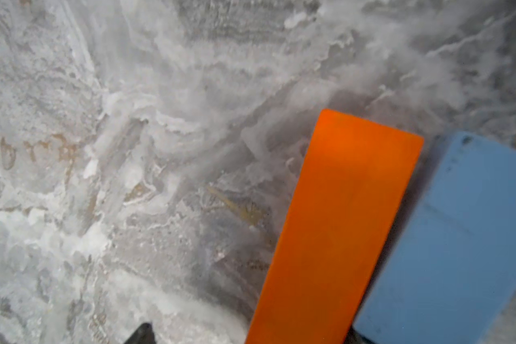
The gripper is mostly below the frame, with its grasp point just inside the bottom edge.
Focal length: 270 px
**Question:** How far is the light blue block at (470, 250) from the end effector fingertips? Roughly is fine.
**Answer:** Estimated at 0.07m.

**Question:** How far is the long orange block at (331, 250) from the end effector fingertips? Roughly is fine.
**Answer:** Estimated at 0.04m.

